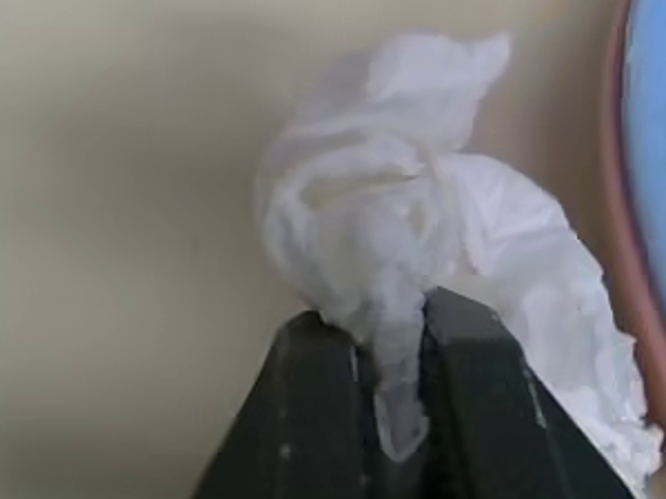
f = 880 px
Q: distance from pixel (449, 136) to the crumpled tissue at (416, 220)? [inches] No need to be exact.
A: roughly 1 inch
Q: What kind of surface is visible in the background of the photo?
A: A plain, beige surface
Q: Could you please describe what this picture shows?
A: A dark two-fingered gripper is at a crumpled white tissue-like item above a beige surface, with part of a blue object with a reddish-brown rim at the right edge.
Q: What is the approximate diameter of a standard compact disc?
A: About 12 centimetres
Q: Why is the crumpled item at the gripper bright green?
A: It is white, not green.
